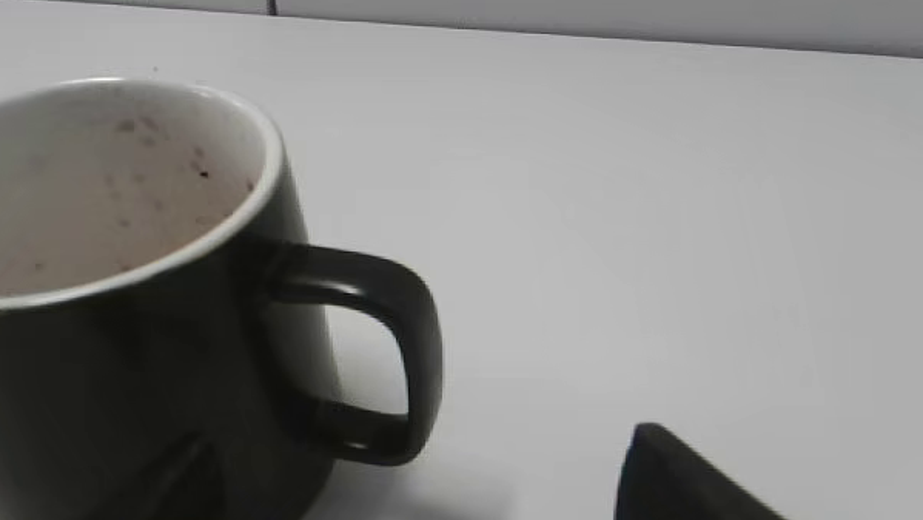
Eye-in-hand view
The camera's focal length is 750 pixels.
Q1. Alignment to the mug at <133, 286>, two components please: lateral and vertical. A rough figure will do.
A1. left: 5 cm and up: 3 cm

